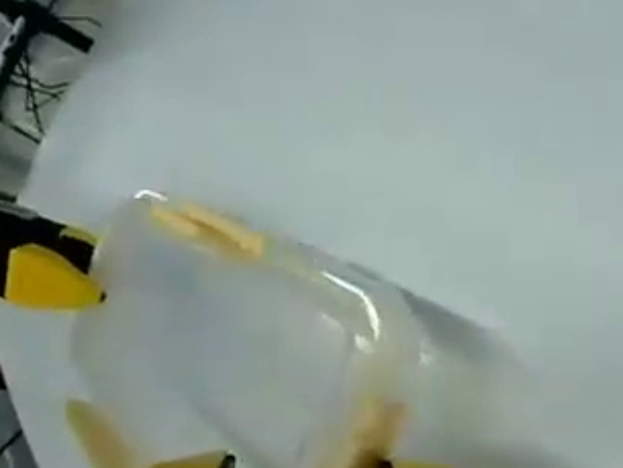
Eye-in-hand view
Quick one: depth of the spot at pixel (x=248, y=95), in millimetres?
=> About 305 millimetres
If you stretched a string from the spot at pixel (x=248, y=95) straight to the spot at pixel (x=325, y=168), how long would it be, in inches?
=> About 4.3 inches
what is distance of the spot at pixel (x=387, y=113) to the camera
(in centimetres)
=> About 22.6 centimetres
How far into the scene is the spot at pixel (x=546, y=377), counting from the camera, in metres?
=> About 0.142 metres
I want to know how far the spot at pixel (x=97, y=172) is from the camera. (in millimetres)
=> About 432 millimetres
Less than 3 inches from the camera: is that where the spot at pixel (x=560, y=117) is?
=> No
